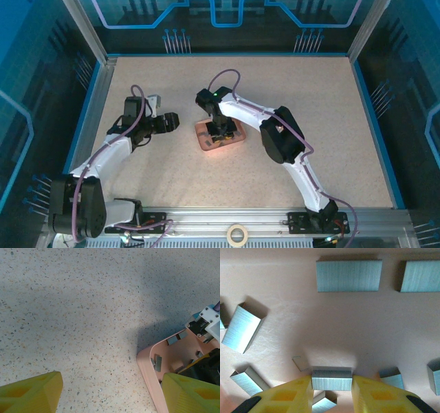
### Distance from camera to the single loose staple at (x=296, y=364): does it exceed 6 centimetres?
[A] No
[B] Yes
B

### Report the depth value at the point at (x=263, y=354).
[A] 2 centimetres
[B] 4 centimetres
[C] 8 centimetres
[D] 1 centimetre
C

### Which one's further back, the point at (x=252, y=372) or the point at (x=427, y=301)?
[A] the point at (x=427, y=301)
[B] the point at (x=252, y=372)
B

